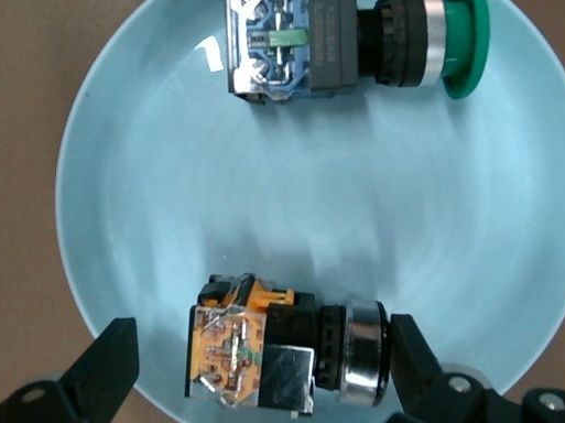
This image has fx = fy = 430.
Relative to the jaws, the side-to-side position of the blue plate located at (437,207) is 7 centimeters right.
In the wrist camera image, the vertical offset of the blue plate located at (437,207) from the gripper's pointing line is 5 centimeters up.
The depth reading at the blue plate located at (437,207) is 16 centimeters.
